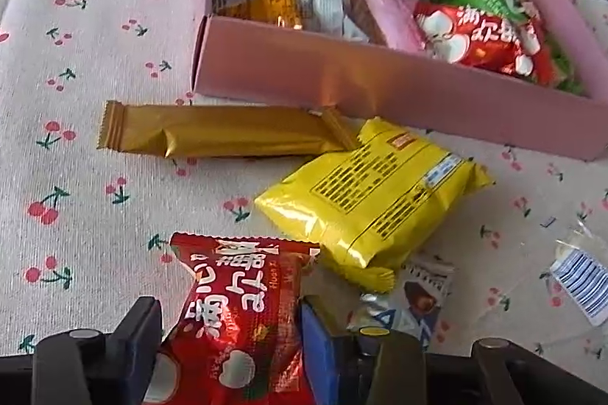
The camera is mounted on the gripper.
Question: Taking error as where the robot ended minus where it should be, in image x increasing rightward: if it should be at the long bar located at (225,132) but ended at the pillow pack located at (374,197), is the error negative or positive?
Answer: Positive.

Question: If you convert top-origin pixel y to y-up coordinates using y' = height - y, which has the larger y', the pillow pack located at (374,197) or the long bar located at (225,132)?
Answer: The long bar.

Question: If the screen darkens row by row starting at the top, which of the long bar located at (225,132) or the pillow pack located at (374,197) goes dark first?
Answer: The long bar.

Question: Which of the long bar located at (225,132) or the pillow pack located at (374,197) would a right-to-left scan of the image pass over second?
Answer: The long bar.

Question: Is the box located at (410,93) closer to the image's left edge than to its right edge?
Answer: No.

